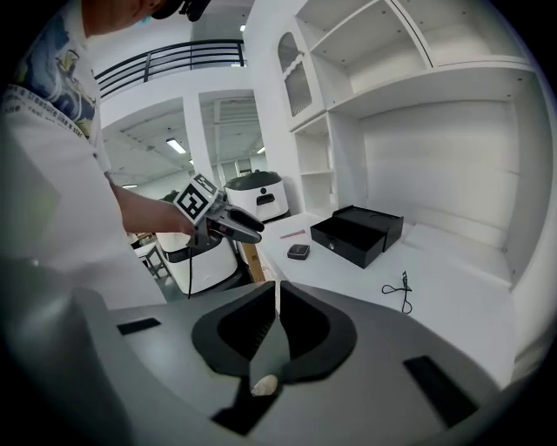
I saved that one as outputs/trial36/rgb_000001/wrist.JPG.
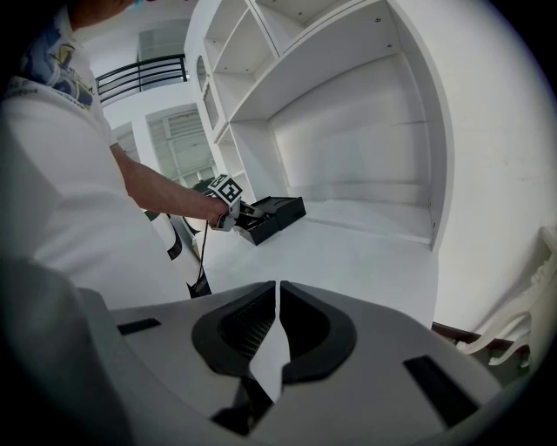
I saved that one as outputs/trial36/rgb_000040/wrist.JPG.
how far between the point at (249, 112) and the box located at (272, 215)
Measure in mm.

483 millimeters

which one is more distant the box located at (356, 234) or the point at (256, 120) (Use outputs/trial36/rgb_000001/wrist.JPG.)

My answer is the point at (256, 120).

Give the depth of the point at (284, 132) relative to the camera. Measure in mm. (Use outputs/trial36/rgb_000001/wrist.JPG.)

Depth: 1115 millimeters.

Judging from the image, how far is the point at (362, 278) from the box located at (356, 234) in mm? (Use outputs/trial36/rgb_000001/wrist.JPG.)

198 millimeters

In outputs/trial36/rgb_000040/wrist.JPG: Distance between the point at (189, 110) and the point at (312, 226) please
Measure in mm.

Straight line: 2634 millimeters.

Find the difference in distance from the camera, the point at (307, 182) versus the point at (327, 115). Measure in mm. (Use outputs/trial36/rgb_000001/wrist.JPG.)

Around 336 millimeters deeper.

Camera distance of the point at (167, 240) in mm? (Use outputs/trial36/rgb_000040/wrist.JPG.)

945 millimeters or so.

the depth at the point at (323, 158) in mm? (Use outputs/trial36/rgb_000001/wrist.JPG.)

The depth is 788 millimeters.

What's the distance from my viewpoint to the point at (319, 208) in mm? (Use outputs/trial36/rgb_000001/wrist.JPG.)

Estimated at 829 millimeters.

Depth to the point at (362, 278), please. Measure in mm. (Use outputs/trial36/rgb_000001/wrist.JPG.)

Its depth is about 284 millimeters.

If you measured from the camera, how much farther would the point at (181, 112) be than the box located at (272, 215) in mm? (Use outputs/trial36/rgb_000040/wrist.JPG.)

It's 999 millimeters deeper.

